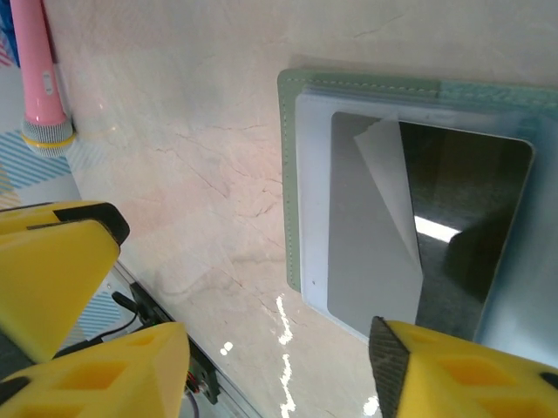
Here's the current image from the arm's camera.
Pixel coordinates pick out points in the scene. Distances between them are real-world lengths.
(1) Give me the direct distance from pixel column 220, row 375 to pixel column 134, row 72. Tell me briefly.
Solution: roughly 30.3 cm
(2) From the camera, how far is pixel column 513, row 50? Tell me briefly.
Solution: Approximately 7.8 cm.
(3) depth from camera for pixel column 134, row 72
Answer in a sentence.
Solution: It's about 22.7 cm away.
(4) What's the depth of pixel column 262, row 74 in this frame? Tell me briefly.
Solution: Looks like 14.0 cm.
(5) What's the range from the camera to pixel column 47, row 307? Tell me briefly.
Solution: Roughly 9.4 cm.
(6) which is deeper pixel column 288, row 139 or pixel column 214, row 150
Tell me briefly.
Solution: Probably pixel column 214, row 150.
